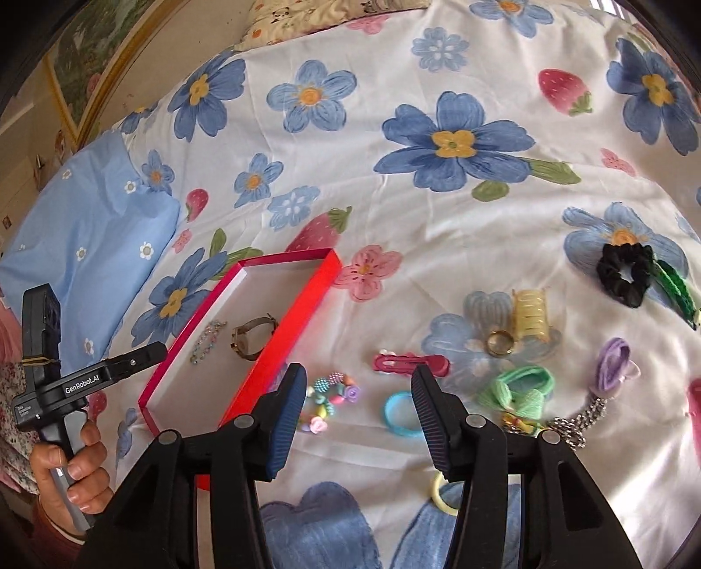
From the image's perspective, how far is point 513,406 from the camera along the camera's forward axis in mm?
139

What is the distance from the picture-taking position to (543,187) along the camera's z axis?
270mm

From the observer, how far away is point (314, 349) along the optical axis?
25.0 cm

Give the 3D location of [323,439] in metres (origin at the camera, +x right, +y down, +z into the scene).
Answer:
(-0.024, 0.103, 0.178)

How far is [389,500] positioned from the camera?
129mm

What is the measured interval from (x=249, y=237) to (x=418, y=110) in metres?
0.403

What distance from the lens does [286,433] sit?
0.271 ft

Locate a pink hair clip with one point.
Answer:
[412, 363]

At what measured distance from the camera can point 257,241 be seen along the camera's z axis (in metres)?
0.470

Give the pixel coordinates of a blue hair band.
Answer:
[400, 414]

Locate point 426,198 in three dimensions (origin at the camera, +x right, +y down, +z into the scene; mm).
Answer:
(92, -133, 329)

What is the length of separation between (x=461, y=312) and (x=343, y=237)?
196mm

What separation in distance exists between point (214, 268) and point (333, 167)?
0.974 feet

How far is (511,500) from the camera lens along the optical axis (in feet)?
0.344

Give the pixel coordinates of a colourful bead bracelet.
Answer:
(329,401)

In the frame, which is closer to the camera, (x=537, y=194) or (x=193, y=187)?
(x=537, y=194)

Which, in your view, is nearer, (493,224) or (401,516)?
(401,516)

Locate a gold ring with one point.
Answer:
(500,342)

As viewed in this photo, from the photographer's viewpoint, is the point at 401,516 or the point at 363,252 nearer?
the point at 401,516

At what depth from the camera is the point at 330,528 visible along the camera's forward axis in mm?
121

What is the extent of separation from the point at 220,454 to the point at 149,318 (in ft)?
1.859

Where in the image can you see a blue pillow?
(92, 237)
